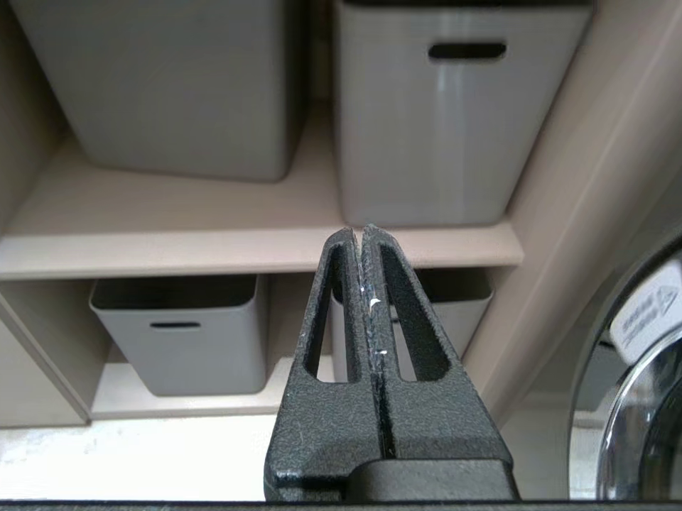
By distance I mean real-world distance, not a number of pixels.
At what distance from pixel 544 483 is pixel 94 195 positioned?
75.1 cm

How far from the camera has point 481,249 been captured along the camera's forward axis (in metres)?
0.64

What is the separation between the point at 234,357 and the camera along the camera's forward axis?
31.14 inches

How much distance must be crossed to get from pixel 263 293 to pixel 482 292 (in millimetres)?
360

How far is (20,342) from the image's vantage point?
0.65 metres

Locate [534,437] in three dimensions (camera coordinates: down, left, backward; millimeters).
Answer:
(245, -259, -623)

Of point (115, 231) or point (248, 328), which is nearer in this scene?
point (115, 231)

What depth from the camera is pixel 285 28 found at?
0.56m

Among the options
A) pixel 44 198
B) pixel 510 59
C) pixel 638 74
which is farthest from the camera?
pixel 44 198

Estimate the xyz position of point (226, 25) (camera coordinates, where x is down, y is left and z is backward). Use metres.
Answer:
(-0.274, 0.137, -0.536)

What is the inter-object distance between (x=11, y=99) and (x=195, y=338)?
447mm

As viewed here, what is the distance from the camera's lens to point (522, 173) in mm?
621

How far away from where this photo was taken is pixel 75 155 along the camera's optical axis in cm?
75.0

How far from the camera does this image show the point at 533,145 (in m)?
0.57

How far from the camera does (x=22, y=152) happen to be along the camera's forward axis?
0.66m

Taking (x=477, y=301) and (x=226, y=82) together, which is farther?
(x=477, y=301)

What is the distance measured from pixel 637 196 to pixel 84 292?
872 millimetres
